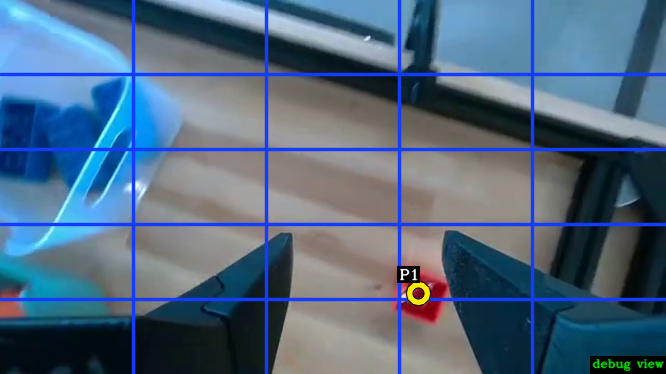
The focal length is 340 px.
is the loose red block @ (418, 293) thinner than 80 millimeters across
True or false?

true

